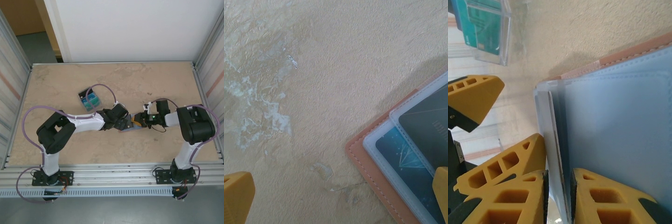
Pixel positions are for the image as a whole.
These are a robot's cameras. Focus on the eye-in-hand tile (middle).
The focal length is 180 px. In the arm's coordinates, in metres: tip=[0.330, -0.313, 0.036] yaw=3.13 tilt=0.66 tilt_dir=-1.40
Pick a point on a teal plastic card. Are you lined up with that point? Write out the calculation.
Teal plastic card: pixel (405, 161)
Where the gripper would land if it went straight down: (345, 172)
Error right in the picture ≈ 0.034 m
Error up in the picture ≈ 0.008 m
Picture right, in the arm's axes = (cos(yaw), sin(yaw)) = (cos(3.13), sin(3.13)) = (-1.000, 0.012)
Picture up, in the arm's axes = (-sin(yaw), cos(yaw)) = (-0.012, -1.000)
Move = error right · picture right + error up · picture up = 0.034 · (-1.000, 0.012) + 0.008 · (-0.012, -1.000) = (-0.034, -0.008) m
Goal = tip + move = (0.330, -0.313) + (-0.034, -0.008) = (0.296, -0.321) m
Distance to move = √((-0.034)² + (-0.008)²) = 0.035 m
Lined up (within 0.02 m)? 0.035 ≥ 0.02, so no
